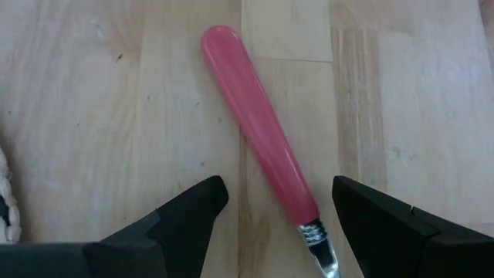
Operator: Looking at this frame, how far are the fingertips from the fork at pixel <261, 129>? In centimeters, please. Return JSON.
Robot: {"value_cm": 2.5}
